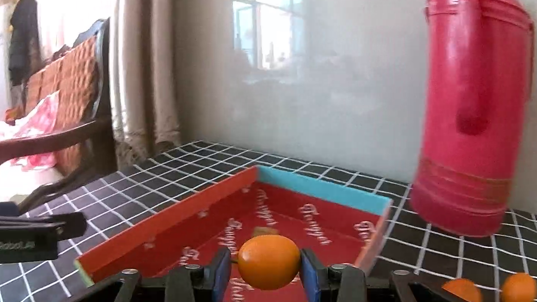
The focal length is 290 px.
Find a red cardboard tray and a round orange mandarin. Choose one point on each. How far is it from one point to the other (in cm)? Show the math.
Red cardboard tray: pixel (175, 223), depth ≈ 25.0 cm
Round orange mandarin: pixel (269, 262), depth ≈ 11.6 cm
Difference in the image plane ≈ 8.3 cm
Depth difference = 25.0 - 11.6 = 13.4 cm
Total distance = sqrt(difference in the image plane^2 + depth difference^2) = sqrt(8.3^2 + 13.4^2) = 15.8 cm
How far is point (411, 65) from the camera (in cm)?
37.8
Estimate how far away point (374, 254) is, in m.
0.234
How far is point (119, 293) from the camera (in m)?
0.072
